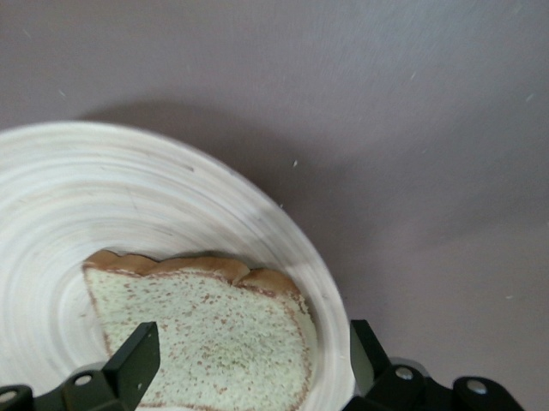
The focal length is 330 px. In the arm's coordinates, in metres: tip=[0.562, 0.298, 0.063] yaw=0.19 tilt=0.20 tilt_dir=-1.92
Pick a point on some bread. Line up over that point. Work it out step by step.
Bread: at (237, 333)
Where the gripper would land: (260, 302)
Offset right in the picture ~ -0.016 m
Offset up in the picture ~ -0.024 m
Picture right, in the arm's axes = (cos(yaw), sin(yaw)) = (cos(0.19), sin(0.19)) = (0.982, 0.189)
Picture up, in the arm's axes = (-sin(yaw), cos(yaw)) = (-0.189, 0.982)
Move = offset right * picture right + offset up * picture up = -0.016 * (0.982, 0.189) + (-0.024) * (-0.189, 0.982) = (-0.011, -0.027) m
Target = tip + move = (0.562, 0.298) + (-0.011, -0.027) = (0.551, 0.271) m
Length of the move = sqrt((-0.011)**2 + (-0.027)**2) = 0.029 m
Lined up already (within 0.02 m)? 0.029 >= 0.02, so no
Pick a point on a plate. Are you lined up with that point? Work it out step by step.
Plate: at (88, 187)
Where the gripper would land: (260, 302)
Offset right in the picture ~ -0.099 m
Offset up in the picture ~ 0.062 m
Picture right, in the arm's axes = (cos(yaw), sin(yaw)) = (cos(0.19), sin(0.19)) = (0.982, 0.189)
Picture up, in the arm's axes = (-sin(yaw), cos(yaw)) = (-0.189, 0.982)
Move = offset right * picture right + offset up * picture up = -0.099 * (0.982, 0.189) + 0.062 * (-0.189, 0.982) = (-0.109, 0.042) m
Target = tip + move = (0.562, 0.298) + (-0.109, 0.042) = (0.453, 0.340) m
Length of the move = sqrt((-0.109)**2 + 0.042**2) = 0.117 m
Lined up (within 0.02 m)? 0.117 >= 0.02, so no
